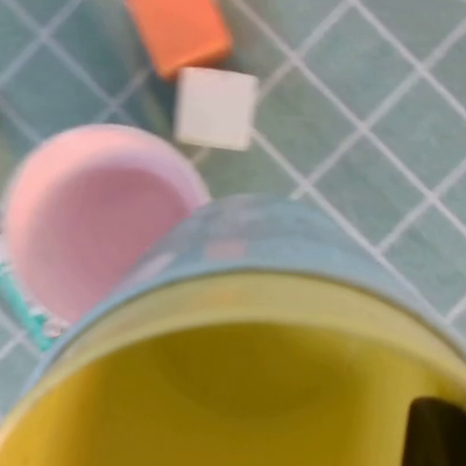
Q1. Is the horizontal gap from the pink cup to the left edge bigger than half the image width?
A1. no

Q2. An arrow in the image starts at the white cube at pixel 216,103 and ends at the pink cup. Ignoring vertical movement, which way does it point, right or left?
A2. left

